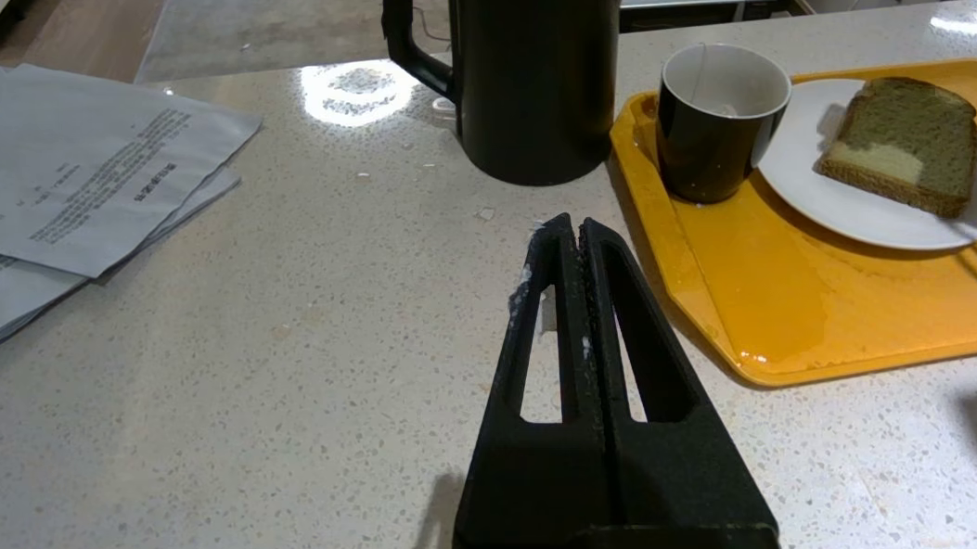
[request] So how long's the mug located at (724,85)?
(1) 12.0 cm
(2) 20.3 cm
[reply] (1) 12.0 cm
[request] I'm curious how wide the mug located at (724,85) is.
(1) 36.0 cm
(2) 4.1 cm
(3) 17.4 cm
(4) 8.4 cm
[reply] (4) 8.4 cm
